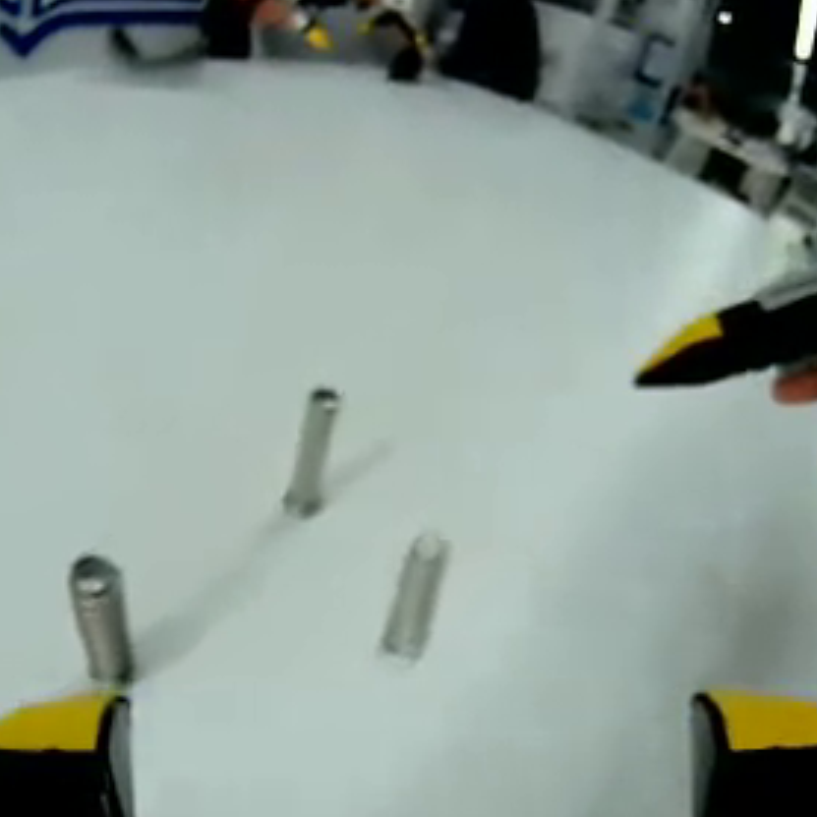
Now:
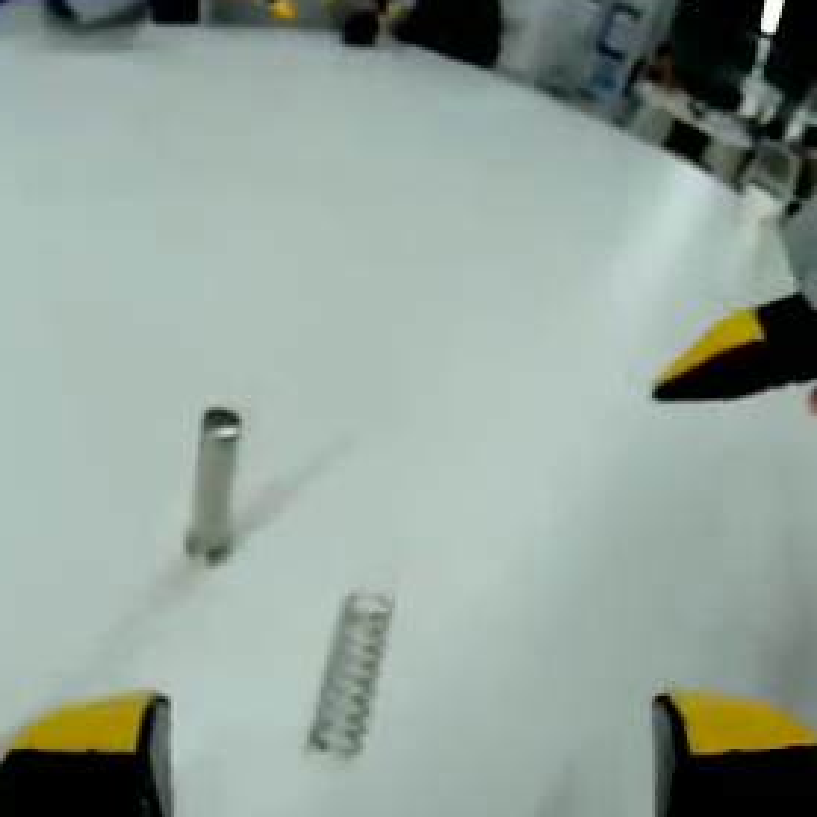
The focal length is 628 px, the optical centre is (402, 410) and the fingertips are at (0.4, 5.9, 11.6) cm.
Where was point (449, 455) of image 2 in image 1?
[494, 441]
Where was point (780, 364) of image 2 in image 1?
[738, 355]
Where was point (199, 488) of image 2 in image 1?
[301, 453]
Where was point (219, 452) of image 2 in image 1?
[323, 422]
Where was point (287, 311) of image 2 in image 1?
[354, 322]
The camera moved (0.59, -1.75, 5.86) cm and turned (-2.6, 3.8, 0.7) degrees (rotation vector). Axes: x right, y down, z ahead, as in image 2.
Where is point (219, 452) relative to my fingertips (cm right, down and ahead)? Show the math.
In image 1: (323, 422)
Lens distortion: too large to triangulate
Depth by eye: about 16.6 cm
Right of the camera: about -5.0 cm
Down from the camera: about 1.2 cm
Offset = (right, down, depth) - fingertips = (-5.0, 1.2, 16.6) - (0.4, 5.9, 11.6) = (-5.4, -4.7, 5.0) cm
Between the fingers? no
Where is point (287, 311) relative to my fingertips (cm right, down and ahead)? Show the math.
In image 1: (354, 322)
Lens distortion: too large to triangulate
Depth by eye: about 32.2 cm
Right of the camera: about -6.0 cm
Down from the camera: about -5.2 cm
Offset = (right, down, depth) - fingertips = (-6.0, -5.2, 32.2) - (0.4, 5.9, 11.6) = (-6.4, -11.1, 20.6) cm
Between the fingers? no
